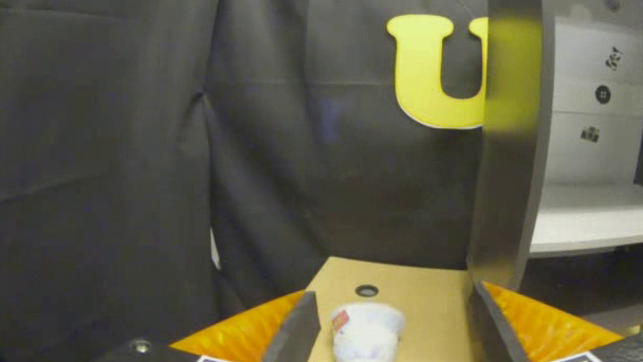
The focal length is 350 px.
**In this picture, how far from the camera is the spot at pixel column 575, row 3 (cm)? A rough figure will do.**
45

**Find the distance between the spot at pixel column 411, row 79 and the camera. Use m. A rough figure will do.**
0.77

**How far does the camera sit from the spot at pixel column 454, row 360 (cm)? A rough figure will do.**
55

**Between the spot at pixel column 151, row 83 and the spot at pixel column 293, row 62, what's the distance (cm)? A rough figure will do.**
38

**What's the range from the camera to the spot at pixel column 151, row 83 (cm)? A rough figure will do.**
75

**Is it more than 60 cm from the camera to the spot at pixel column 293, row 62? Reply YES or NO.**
YES.

